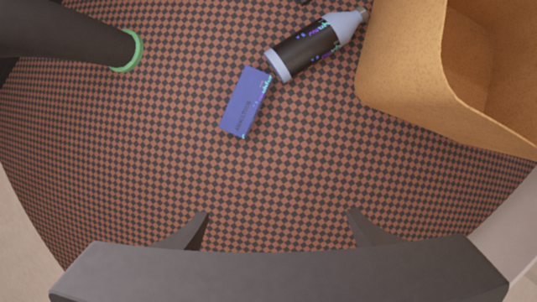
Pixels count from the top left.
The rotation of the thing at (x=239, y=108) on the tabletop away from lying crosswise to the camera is 65 deg.
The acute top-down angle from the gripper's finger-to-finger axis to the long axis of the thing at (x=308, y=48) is 32 deg.
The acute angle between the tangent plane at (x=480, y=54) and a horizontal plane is 0 deg.
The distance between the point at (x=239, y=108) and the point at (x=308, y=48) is 6 in.
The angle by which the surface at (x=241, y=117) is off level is 0 deg.
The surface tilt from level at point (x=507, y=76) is 90 deg.
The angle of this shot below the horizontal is 81 deg.
